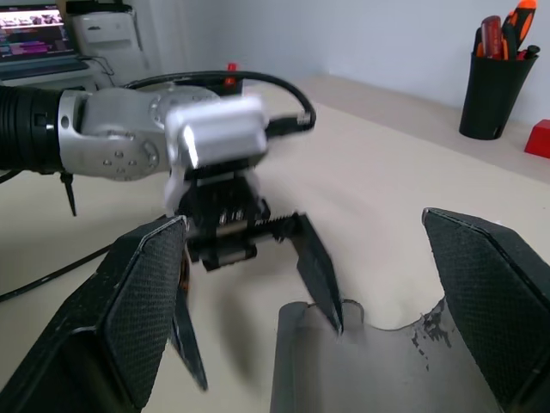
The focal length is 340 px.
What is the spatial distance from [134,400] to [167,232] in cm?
3.8

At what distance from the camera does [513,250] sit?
6.9 cm

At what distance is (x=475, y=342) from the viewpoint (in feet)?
0.249

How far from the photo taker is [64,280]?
29.2 centimetres

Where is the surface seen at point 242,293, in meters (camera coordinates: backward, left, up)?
(-0.267, 0.023, -0.069)

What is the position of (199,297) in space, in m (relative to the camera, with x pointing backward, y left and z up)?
(-0.267, 0.056, -0.071)

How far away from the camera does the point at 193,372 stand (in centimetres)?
17.3

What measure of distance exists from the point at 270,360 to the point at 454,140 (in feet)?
1.487

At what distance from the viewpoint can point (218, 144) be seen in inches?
6.50

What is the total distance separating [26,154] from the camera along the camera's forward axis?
221mm

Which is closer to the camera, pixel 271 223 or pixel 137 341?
pixel 137 341

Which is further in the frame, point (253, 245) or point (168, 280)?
point (253, 245)

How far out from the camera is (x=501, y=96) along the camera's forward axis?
484 mm

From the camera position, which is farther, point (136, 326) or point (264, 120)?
point (264, 120)

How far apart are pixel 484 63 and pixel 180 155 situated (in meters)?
0.484

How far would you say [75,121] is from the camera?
0.733 feet

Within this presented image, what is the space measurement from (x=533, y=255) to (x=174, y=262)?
0.269 ft

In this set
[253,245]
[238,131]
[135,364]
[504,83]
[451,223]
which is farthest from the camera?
[504,83]

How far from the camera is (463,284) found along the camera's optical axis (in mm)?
81

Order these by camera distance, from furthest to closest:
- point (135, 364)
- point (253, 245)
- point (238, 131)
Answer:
1. point (253, 245)
2. point (238, 131)
3. point (135, 364)

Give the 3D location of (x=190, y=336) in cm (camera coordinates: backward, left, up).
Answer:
(-18.1, 4.4, -7.0)

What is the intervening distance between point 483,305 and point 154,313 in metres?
0.072

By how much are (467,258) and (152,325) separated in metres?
0.074
